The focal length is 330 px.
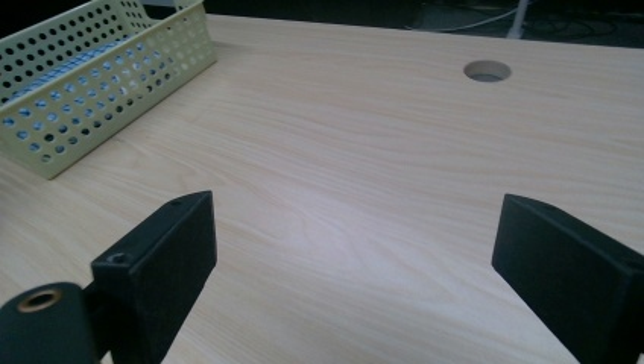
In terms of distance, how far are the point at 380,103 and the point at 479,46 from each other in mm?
167

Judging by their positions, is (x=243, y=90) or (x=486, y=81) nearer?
(x=486, y=81)

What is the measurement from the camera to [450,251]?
229 millimetres

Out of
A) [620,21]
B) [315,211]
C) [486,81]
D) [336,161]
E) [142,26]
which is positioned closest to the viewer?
[315,211]

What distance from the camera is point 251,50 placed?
1.623ft

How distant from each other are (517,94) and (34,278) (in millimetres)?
468

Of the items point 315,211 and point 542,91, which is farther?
point 542,91

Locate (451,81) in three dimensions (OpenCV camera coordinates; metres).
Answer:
(0.146, -0.113, 0.367)

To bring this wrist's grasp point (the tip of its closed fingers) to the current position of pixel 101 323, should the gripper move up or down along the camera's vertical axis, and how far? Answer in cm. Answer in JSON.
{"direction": "down", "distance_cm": 1.8}

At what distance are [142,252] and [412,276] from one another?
191 millimetres

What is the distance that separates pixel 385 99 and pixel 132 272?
0.34m

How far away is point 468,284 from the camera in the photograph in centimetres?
21.1

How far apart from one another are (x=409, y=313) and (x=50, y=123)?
1.231 ft

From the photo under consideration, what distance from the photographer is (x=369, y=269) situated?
22.8 centimetres

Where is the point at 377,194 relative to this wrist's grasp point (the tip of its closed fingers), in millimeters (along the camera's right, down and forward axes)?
(37, 4, 160)

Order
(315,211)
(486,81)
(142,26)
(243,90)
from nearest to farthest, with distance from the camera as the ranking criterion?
(315,211) → (486,81) → (243,90) → (142,26)

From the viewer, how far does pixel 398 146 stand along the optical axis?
30.8 centimetres

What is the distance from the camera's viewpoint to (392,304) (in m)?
0.21

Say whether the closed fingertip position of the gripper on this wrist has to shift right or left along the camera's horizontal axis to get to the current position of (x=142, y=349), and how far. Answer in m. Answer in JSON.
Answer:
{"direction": "left", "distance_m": 0.043}

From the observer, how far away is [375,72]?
40.4 centimetres

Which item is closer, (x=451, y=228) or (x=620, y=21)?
(x=451, y=228)

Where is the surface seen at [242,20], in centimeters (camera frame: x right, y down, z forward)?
(-14.2, -29.0, 58.9)

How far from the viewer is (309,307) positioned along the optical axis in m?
0.22

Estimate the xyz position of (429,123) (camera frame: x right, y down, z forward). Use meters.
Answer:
(0.106, -0.057, 0.324)

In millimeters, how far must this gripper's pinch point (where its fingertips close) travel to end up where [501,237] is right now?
47

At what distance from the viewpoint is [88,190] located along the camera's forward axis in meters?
0.33

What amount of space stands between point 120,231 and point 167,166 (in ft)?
0.26
